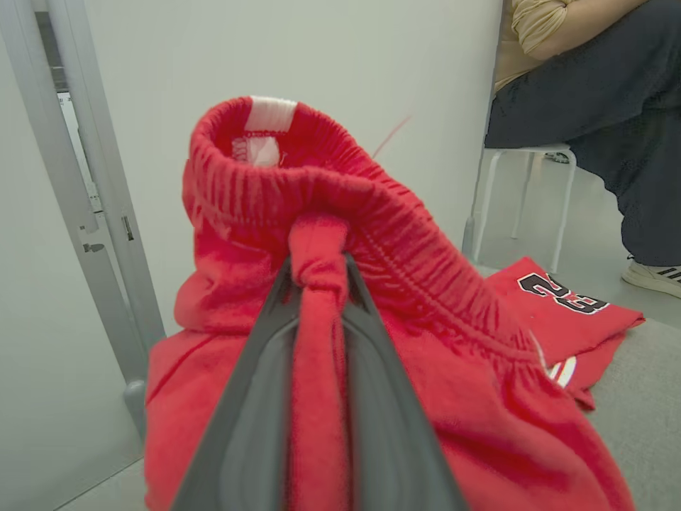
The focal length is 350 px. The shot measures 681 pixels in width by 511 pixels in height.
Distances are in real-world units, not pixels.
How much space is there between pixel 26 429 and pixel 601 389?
27.89 inches

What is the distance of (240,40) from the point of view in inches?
18.54

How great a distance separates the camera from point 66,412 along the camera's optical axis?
1.500ft

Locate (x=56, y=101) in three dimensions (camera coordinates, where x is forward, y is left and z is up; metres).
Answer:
(0.346, 0.320, 0.175)

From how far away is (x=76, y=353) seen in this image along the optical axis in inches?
17.47

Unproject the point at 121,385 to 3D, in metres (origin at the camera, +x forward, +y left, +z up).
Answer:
(0.505, 0.339, -0.202)

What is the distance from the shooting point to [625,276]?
4.474ft

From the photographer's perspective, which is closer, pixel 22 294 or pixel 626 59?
pixel 22 294

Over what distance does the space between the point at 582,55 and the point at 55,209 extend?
4.407ft

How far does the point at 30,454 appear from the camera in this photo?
0.438 metres

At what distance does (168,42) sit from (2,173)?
0.250 metres

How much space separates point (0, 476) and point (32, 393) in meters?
0.133

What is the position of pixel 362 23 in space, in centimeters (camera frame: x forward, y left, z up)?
(61.8, -4.0, 42.3)

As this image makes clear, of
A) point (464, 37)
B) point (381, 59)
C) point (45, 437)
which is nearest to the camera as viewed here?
point (45, 437)

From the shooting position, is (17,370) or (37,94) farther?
(17,370)

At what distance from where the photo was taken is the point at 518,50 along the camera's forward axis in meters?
1.080

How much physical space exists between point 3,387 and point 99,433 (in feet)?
0.546

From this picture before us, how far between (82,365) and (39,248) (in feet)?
0.607

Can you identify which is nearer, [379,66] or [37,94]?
[37,94]

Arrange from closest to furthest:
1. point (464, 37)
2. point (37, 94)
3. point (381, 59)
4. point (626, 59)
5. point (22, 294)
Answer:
point (37, 94), point (22, 294), point (381, 59), point (464, 37), point (626, 59)

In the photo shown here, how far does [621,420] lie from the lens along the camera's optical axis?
1.132 ft

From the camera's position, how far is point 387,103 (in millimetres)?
730

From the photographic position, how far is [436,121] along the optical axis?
875 mm
